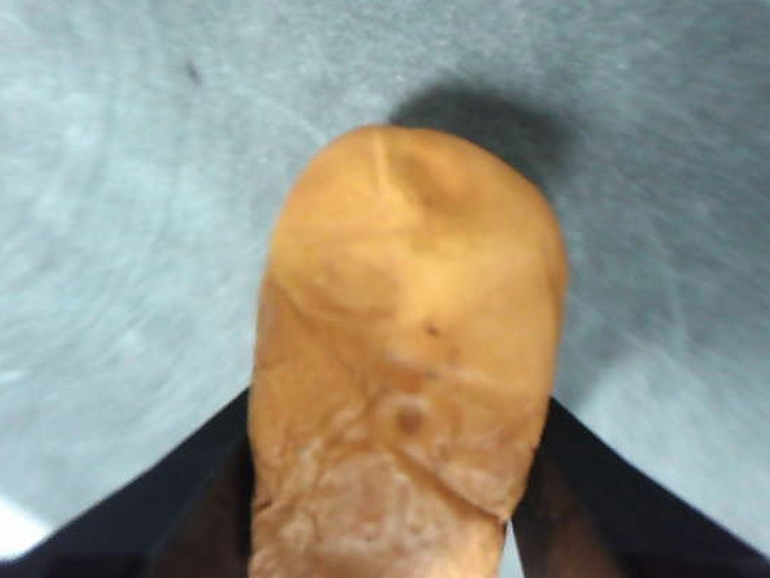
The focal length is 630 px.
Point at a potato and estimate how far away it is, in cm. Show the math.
Pixel: (405, 369)
Opposite edges: (255, 345), (552, 373)
Span in pixels = √((552 - 255)² + (373 - 345)²) = 298 px
Real span ≈ 4.7 cm
Depth = focal length · real span / span in pixels = 630 · 4.7 / 298 = 9.9 cm
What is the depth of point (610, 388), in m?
0.142
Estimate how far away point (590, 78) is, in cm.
12.5
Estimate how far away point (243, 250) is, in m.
0.151
